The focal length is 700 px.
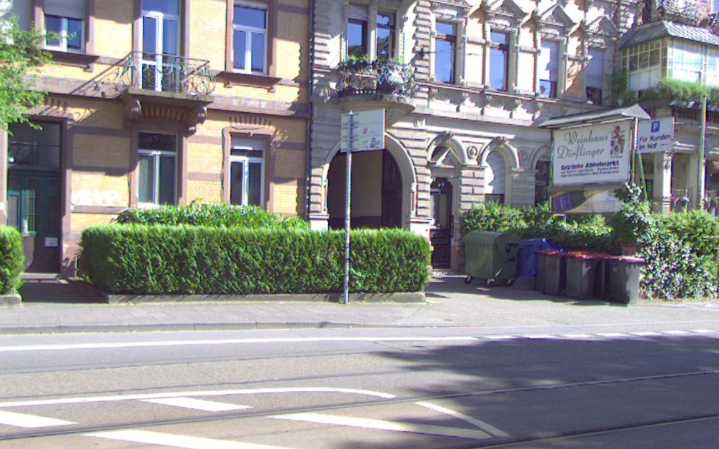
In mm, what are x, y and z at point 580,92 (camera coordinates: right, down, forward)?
(7687, -4467, 25986)

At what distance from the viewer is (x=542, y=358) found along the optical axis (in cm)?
855

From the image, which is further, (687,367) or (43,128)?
(43,128)

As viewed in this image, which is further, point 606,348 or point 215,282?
point 215,282

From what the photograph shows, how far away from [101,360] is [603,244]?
14.7 m

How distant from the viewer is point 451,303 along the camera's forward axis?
14.6 m

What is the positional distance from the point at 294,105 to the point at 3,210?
27.2 feet

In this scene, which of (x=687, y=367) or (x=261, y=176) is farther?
(x=261, y=176)

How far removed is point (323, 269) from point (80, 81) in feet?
26.4

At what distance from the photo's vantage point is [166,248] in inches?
497

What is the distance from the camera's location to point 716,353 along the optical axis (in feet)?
31.1

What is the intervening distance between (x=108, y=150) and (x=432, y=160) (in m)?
10.2

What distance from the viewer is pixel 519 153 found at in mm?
24589

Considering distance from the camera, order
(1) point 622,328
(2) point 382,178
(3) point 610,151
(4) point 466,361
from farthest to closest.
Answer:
(2) point 382,178 → (3) point 610,151 → (1) point 622,328 → (4) point 466,361

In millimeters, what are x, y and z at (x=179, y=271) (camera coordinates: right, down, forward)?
(-3379, 851, 12829)

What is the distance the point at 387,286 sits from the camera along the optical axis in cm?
1491

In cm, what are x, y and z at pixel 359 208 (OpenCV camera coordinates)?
(-3, -55, 2488)

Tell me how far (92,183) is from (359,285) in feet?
24.6

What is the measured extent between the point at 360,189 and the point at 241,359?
17458 millimetres

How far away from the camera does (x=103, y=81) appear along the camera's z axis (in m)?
17.3

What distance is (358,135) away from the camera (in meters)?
14.1

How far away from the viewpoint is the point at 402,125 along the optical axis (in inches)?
861

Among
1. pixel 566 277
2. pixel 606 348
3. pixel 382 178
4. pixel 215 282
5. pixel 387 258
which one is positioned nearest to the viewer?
pixel 606 348
